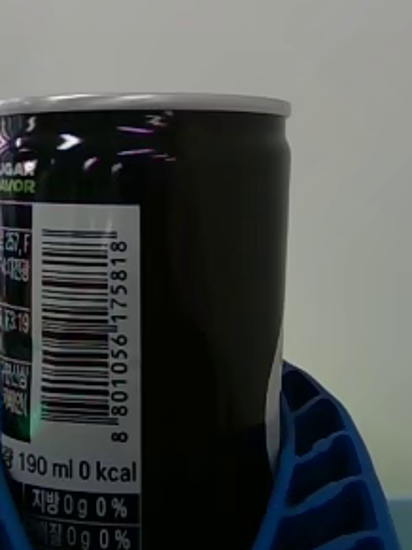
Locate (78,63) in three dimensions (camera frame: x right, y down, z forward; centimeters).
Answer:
(-14.3, -23.7, 80.5)

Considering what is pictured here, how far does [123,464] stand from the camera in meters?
0.107

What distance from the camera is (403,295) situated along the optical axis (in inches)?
21.02

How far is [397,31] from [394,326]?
20.9 cm

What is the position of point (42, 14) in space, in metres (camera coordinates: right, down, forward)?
(-0.194, -0.310, 0.842)

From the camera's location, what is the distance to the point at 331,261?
1.907 feet

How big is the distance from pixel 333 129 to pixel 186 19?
183 millimetres

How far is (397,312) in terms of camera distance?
1.781 ft

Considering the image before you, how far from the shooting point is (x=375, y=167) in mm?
510

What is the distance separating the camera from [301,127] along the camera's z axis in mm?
554

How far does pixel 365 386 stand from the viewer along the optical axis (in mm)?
601

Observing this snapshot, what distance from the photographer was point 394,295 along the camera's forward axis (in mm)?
541

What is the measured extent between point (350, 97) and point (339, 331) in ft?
0.624

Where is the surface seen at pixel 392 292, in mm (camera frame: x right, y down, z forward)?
(129, 10, 541)

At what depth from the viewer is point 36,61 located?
35.28 inches
